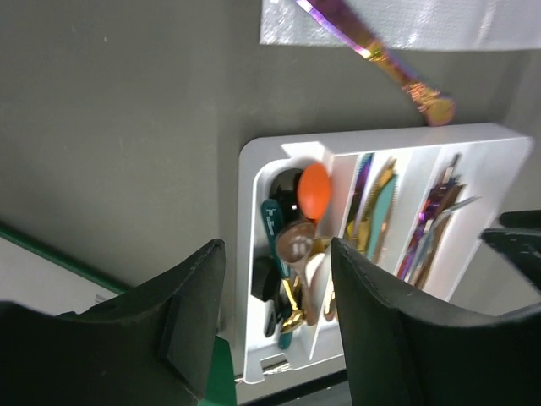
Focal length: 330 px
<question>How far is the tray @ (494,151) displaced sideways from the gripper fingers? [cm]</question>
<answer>Right by 21.3cm</answer>
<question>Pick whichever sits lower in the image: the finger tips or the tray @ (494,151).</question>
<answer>The finger tips</answer>
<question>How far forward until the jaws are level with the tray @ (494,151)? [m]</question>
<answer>0.165m</answer>
